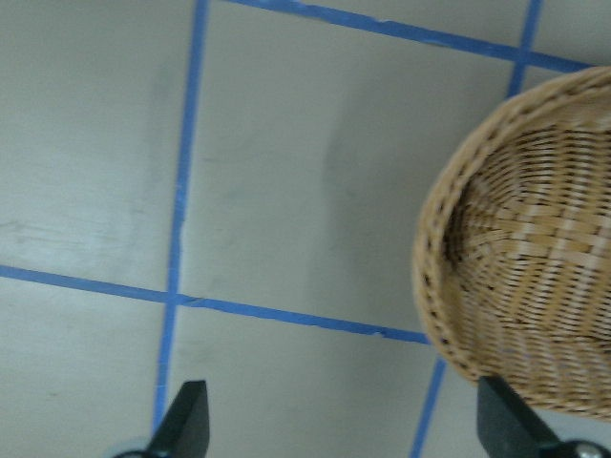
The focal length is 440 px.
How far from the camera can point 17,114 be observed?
0.326 m

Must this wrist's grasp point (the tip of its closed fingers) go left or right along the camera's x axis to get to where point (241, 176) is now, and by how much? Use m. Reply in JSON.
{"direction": "left", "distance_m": 0.063}

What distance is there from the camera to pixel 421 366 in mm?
387

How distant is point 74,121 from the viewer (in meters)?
0.328

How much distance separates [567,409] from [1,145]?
467 millimetres

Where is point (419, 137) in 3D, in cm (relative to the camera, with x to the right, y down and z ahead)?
(8.5, -6.9, 33.7)

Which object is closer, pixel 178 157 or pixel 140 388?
pixel 178 157

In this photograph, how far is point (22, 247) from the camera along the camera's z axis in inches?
13.84

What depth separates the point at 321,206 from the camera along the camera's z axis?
348mm

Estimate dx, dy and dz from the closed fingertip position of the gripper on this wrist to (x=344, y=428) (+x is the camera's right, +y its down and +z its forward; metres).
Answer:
(0.021, 0.123, 0.242)

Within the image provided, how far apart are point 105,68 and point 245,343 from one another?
24.0 centimetres

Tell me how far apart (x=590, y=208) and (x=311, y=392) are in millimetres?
274

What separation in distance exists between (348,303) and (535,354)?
0.152m

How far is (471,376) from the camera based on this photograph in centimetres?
31.4

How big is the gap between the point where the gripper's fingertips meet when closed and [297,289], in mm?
207

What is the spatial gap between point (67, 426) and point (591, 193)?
0.483 meters

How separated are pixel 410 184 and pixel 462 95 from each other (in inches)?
2.96

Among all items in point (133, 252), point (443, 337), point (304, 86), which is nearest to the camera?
point (443, 337)

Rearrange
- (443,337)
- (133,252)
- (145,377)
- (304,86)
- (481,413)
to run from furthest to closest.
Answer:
(145,377)
(133,252)
(304,86)
(443,337)
(481,413)

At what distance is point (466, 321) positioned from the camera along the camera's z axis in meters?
0.345

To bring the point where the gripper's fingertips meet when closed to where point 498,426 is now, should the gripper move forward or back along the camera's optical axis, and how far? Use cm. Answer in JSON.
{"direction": "back", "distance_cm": 3.1}

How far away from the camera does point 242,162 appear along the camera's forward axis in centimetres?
33.8

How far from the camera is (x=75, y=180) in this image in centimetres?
33.9

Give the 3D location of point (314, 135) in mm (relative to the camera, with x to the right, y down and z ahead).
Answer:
(5, -71, 334)

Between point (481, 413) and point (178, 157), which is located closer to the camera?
point (481, 413)

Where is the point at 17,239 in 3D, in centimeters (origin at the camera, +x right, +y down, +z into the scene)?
(-22.9, 0.8, 35.0)
